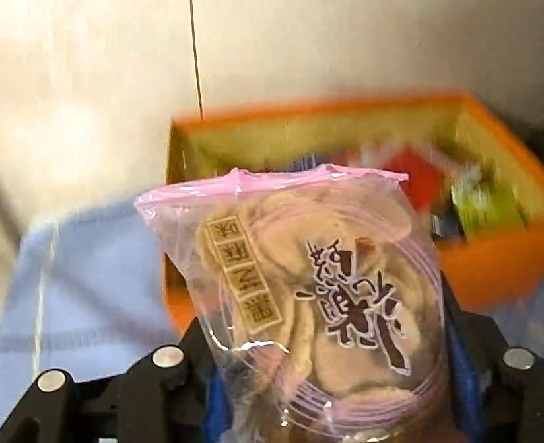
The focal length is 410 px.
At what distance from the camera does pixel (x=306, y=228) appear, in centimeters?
10.6 cm
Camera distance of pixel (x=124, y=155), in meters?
0.439 m
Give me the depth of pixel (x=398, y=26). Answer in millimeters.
367 mm
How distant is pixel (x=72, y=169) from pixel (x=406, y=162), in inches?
14.8 in
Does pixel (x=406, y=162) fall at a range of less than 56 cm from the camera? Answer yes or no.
yes
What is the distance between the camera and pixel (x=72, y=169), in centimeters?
44.2 cm
